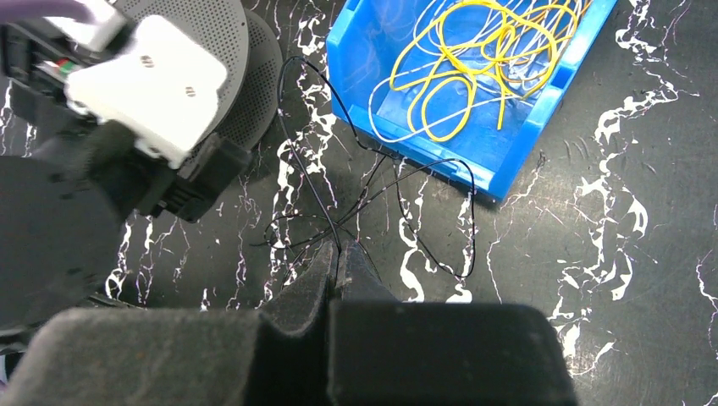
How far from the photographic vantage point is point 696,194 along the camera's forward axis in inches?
10.57

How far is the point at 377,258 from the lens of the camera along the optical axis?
0.34 metres

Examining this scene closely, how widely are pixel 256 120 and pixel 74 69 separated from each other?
21.5 centimetres

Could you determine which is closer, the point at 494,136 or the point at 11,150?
the point at 494,136

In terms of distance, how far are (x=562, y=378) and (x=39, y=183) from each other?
0.518 ft

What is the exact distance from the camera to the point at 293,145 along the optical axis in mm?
376

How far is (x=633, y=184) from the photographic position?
281 millimetres

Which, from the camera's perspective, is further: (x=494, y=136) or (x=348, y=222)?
(x=348, y=222)

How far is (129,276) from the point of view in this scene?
42.8 cm

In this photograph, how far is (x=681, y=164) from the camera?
27.3 centimetres

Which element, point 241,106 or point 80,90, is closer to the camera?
point 80,90

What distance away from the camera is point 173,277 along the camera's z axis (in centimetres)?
40.9

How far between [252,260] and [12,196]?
269 mm

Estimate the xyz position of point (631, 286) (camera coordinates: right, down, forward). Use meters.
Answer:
(0.206, 0.060, 0.275)

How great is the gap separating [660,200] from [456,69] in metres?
0.19

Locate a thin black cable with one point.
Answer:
(461,211)

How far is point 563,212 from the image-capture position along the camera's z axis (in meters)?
0.29

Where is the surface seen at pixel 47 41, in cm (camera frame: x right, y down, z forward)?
(-15.3, -8.1, 17.8)
